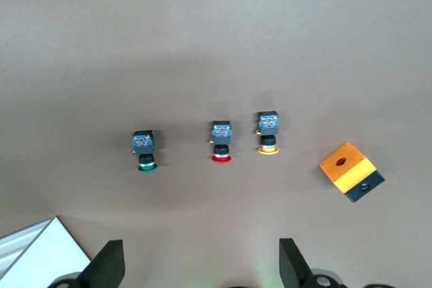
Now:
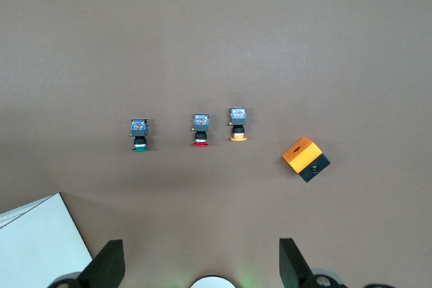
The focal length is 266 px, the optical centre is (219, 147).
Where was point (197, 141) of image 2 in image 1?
[217, 156]
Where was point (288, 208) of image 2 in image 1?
[323, 219]
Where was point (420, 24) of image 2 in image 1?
out of view
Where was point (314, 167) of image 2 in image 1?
[364, 186]
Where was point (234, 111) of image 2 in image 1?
[263, 118]
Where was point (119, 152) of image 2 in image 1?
[122, 169]
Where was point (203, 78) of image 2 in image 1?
[222, 75]
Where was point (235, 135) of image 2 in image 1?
[264, 147]
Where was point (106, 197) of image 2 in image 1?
[113, 218]
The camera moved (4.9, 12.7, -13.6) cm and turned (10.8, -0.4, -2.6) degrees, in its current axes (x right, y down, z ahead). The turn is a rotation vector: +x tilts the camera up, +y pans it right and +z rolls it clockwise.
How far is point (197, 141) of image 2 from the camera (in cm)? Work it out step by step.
In image 1: (217, 156)
Lens distortion: small
Without the rotation = (217, 156) rotated by (-10.8, 0.4, 2.6) degrees = (217, 207)
Disparity in y = 207 - 141 = 66 px
Pixels from centre = 207 - 147 = 60 px
Depth = (focal length * move down - pixels from centre * move ahead) / disparity = (266 * 12.7 - 60 * (-13.6)) / 66 = (3378.2 - (-816)) / 66 = 4194.2 / 66 = 63.5 cm
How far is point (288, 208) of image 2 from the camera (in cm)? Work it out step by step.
In image 1: (323, 219)
Lens distortion: small
Without the rotation = (323, 219) rotated by (-10.8, 0.4, 2.6) degrees = (328, 282)
Disparity in y = 282 - 208 = 74 px
Pixels from centre = 282 - 147 = 135 px
Depth = (focal length * move down - pixels from centre * move ahead) / disparity = (266 * 12.7 - 135 * (-13.6)) / 74 = (3378.2 - (-1836)) / 74 = 5214.2 / 74 = 70.5 cm
